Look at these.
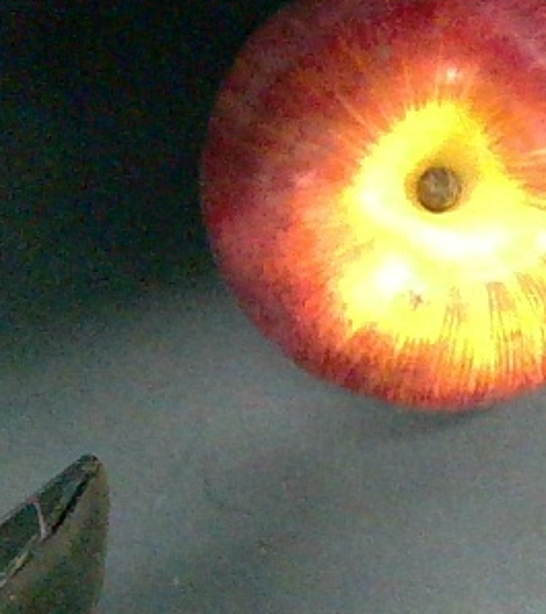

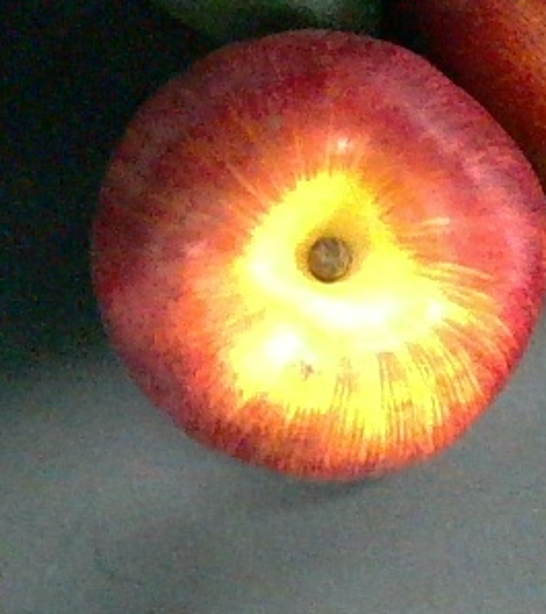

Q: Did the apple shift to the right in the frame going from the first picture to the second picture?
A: no
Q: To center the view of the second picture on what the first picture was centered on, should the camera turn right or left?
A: left
